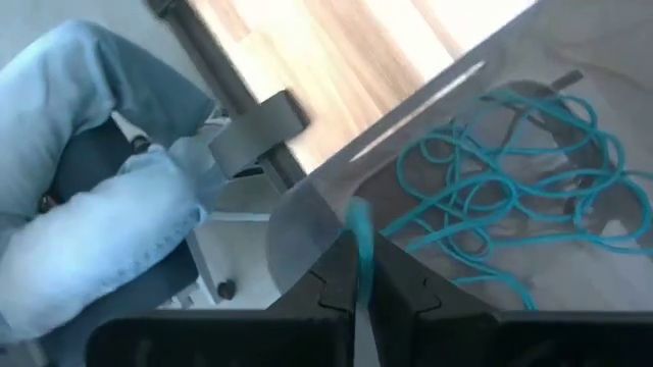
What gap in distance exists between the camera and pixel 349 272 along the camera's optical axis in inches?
2.94

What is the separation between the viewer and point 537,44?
0.515 ft

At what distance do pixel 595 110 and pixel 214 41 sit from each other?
8.12 inches

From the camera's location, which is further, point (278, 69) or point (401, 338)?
point (278, 69)

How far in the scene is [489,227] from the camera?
0.171 m

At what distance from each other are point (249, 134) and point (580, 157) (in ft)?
0.557

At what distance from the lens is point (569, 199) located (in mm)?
159

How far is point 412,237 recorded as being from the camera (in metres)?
0.182

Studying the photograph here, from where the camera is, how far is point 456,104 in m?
0.169

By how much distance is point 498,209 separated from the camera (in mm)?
168

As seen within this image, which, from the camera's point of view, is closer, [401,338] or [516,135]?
[401,338]

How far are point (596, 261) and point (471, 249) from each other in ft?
0.186

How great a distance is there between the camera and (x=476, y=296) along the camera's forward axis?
0.174 m

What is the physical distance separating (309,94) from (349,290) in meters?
0.143

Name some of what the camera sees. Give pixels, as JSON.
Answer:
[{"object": "grey-blue rubber band", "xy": [359, 229]}]

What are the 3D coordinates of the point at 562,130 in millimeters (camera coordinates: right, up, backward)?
(112, 26, -158)

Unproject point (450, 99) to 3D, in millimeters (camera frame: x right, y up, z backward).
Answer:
(62, 44, -170)
